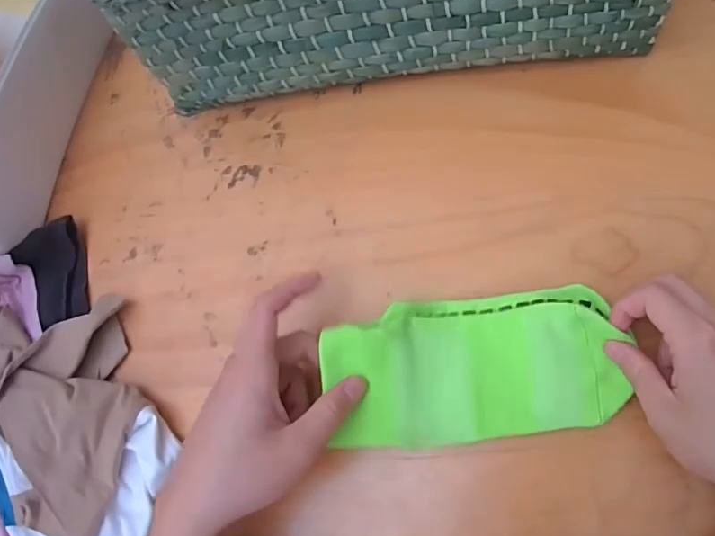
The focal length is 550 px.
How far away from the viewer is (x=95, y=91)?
20.15 inches

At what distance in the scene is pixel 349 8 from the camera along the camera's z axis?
0.332m

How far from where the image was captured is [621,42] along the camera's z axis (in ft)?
1.128

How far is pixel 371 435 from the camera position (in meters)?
0.323

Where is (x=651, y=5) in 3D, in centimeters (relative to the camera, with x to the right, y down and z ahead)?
(18.7, -18.3, 30.4)

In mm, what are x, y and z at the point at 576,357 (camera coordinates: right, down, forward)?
(132, 55, 313)

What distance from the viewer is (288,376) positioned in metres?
0.341

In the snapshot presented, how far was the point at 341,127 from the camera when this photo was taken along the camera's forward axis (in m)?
0.414

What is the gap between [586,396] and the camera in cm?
30.4

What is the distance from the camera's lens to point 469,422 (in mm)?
318

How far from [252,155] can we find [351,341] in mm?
185

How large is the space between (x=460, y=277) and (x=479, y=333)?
0.141ft

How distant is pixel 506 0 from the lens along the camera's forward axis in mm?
317

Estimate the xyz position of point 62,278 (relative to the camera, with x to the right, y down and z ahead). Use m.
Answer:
(-0.270, 0.007, 0.445)
